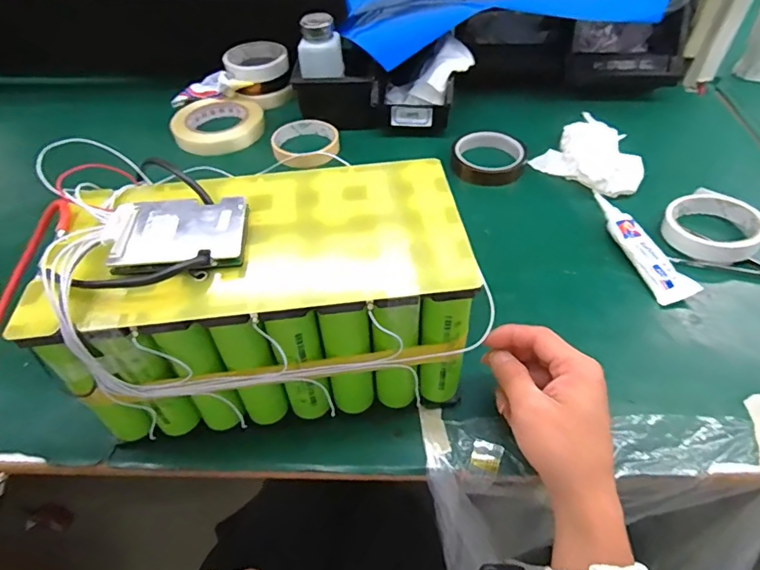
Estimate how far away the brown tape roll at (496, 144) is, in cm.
62.3
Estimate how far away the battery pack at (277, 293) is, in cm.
38.2
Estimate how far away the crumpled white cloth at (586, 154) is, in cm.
60.3
